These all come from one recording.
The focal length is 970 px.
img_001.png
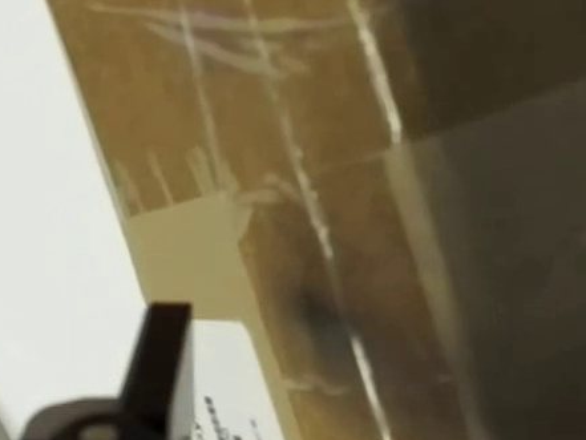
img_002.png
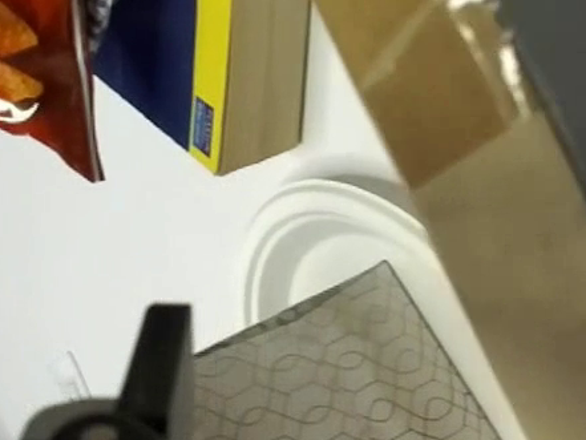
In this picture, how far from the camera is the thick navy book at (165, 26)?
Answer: 439 mm.
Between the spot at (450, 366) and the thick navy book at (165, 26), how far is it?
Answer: 197 mm.
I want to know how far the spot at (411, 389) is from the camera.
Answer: 410 mm.
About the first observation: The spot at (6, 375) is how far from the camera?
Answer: 369 mm.
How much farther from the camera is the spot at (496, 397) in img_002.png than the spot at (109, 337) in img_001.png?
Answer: 91 mm.
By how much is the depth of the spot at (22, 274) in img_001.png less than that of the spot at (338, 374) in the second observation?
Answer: 53 mm.
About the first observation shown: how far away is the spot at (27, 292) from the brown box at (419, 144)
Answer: 246 mm.
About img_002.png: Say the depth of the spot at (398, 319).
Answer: 425 mm.
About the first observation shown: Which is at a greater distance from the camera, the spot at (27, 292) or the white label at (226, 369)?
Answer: The spot at (27, 292).
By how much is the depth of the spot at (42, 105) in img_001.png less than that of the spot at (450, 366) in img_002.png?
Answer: 108 mm.
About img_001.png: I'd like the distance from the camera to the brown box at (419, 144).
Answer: 132 mm.
